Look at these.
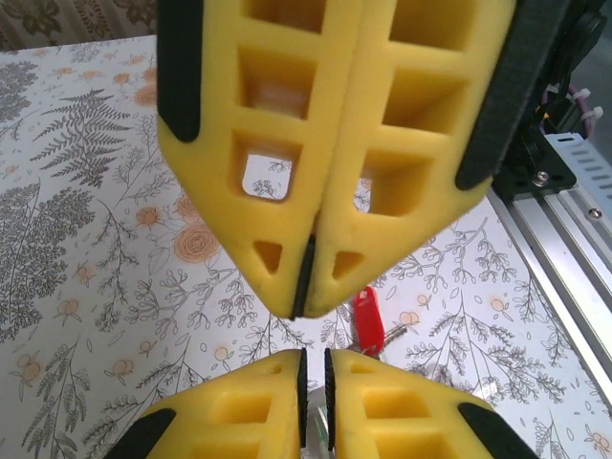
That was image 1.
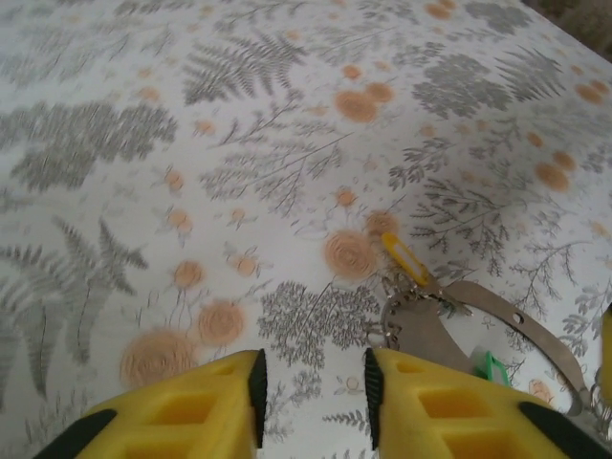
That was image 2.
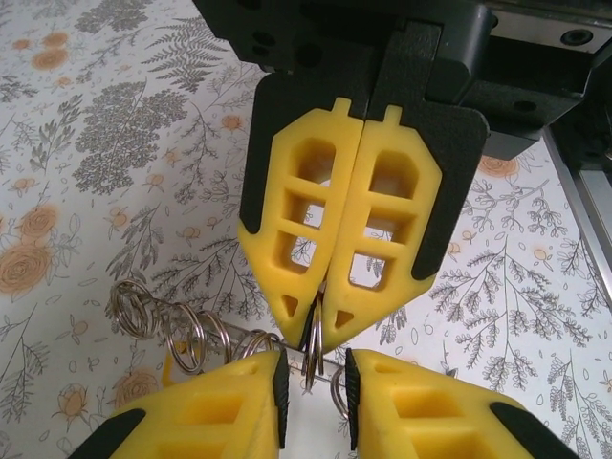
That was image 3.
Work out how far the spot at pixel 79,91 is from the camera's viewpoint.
About 39.5 cm from the camera.
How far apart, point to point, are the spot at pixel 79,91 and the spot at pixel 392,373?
Somewhere around 45.1 cm.
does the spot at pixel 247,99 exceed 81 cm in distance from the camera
no
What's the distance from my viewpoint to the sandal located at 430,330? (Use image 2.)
About 26.0 cm.
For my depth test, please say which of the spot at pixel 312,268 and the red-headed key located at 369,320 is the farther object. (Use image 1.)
Farther: the red-headed key located at 369,320
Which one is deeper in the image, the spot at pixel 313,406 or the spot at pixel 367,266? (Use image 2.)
The spot at pixel 367,266, by depth.
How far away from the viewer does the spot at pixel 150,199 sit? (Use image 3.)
31.4 cm or so.
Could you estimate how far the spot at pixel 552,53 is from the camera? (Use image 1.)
That's 28.1 cm.
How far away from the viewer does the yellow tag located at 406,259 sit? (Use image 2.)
Roughly 28.0 cm.
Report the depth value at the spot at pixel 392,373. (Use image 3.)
Maybe 7.5 cm.
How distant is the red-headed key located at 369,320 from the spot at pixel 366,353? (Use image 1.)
2.2 cm
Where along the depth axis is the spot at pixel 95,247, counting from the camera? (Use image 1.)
I'd say 30.8 cm.
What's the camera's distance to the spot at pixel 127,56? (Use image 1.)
It's 46.6 cm away.
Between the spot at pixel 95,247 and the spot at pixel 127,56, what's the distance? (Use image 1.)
approx 28.7 cm
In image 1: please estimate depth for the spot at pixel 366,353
Estimated at 25.1 cm.
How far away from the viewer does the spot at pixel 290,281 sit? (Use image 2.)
About 25.8 cm.
